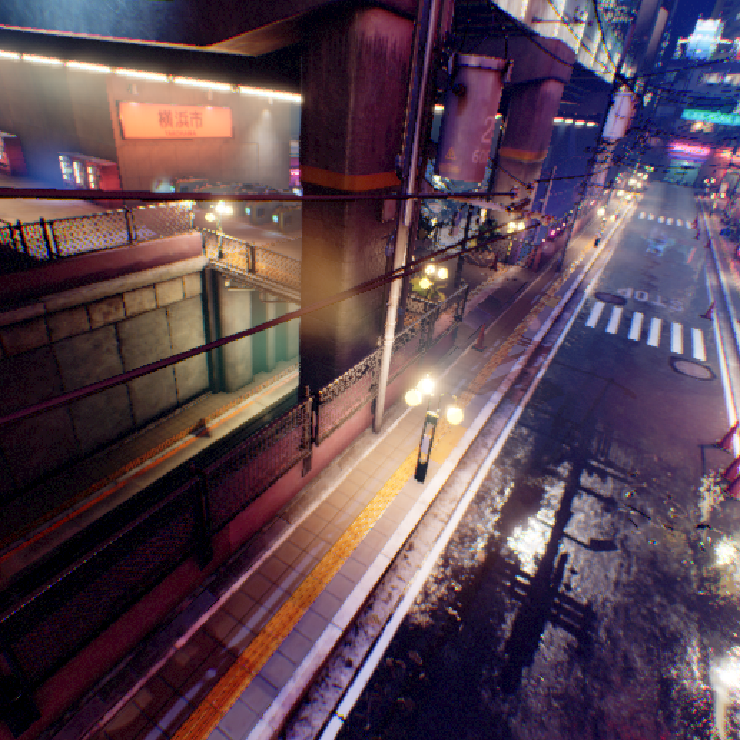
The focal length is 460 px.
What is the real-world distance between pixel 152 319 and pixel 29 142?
1722 cm

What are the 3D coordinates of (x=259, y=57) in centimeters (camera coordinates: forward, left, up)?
(1011, 245, 703)

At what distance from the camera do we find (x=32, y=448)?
50.1 ft

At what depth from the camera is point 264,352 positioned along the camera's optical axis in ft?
74.0

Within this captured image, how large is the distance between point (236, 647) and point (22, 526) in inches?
478

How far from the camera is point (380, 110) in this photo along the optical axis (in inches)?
353

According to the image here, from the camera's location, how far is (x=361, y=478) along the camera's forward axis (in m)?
9.13

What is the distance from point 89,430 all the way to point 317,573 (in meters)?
13.1

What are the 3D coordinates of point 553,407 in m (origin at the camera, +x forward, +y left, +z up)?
(12.25, -5.00, -0.98)

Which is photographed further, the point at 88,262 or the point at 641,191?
the point at 641,191

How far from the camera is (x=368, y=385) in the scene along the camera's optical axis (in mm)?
9211

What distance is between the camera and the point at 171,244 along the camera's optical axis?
16871 millimetres

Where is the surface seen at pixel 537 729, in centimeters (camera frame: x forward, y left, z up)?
(598, -216, -458)

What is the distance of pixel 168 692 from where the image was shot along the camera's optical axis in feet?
19.3

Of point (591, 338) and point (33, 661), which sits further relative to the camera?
point (591, 338)

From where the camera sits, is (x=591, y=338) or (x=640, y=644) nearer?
(x=640, y=644)

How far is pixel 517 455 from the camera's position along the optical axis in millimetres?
10431

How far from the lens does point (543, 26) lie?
17300 millimetres

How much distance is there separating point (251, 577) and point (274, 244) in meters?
16.2

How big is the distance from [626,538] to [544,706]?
377 centimetres

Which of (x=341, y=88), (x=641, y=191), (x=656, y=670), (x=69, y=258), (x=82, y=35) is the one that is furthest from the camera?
(x=641, y=191)

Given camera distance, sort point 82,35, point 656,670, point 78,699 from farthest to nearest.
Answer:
point 82,35 > point 656,670 > point 78,699

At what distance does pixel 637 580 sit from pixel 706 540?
6.98 feet
